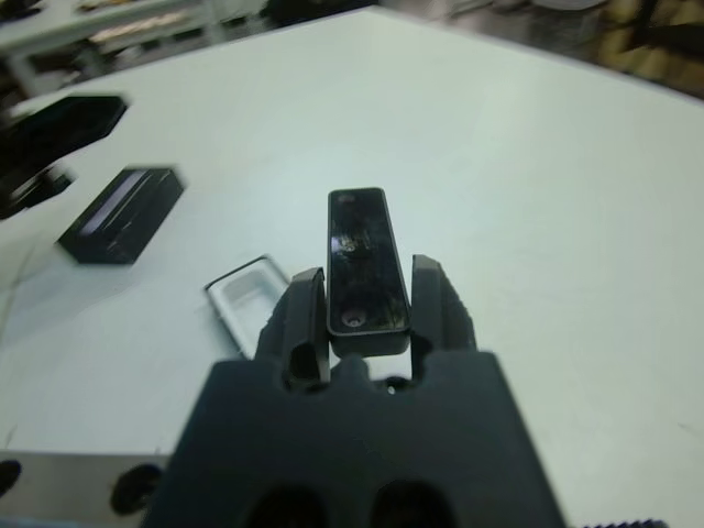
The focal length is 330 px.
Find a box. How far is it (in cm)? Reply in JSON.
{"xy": [118, 224], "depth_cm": 25.5}
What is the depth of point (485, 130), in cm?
37.6
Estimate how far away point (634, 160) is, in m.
0.323
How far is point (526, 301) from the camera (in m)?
0.220
